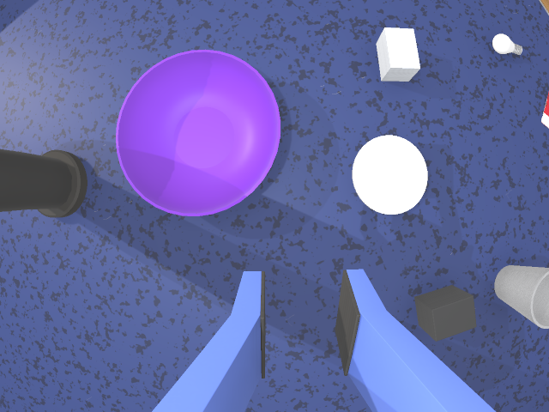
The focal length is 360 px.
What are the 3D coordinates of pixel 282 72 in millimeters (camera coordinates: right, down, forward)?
(11, -160, 416)

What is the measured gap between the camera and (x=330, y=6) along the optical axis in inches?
16.27

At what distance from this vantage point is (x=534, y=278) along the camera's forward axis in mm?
318

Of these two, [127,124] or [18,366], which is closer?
[127,124]

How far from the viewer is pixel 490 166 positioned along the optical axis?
405 mm

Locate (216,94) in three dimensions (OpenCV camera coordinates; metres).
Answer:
(-0.068, -0.132, 0.413)

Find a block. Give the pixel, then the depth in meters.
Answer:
(445, 312), 0.348 meters

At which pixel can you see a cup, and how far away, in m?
(546, 296), 0.346 m

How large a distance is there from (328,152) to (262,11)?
0.20 metres

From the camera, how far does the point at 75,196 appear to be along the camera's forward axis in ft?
1.33

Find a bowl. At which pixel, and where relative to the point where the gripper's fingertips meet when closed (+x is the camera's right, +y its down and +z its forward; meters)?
(198, 132), offset (-0.098, -0.115, 0.312)

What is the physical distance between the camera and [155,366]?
1.387ft

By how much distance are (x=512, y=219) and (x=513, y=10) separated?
30.8 cm

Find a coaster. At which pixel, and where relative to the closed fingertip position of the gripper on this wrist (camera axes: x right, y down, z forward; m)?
[389,174], offset (0.126, -0.065, 0.303)

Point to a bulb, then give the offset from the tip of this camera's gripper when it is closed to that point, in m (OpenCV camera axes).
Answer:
(505,45), offset (0.298, -0.239, 0.273)

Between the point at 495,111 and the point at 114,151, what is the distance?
497 mm

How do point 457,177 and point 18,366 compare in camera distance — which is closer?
point 457,177

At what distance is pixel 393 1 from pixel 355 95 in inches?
5.98

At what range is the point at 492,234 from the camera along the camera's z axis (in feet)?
1.33

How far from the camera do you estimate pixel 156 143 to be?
1.356 feet

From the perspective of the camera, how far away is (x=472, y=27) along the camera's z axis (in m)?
0.41
